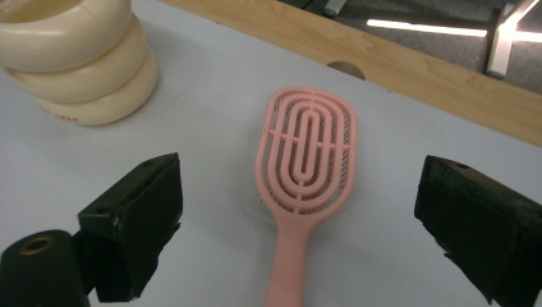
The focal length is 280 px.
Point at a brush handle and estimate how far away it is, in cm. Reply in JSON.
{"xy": [290, 293], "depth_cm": 16.7}
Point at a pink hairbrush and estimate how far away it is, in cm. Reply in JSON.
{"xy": [306, 157], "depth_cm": 21.0}
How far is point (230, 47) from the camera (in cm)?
29.4
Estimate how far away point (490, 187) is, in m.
0.068
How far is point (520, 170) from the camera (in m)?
0.247
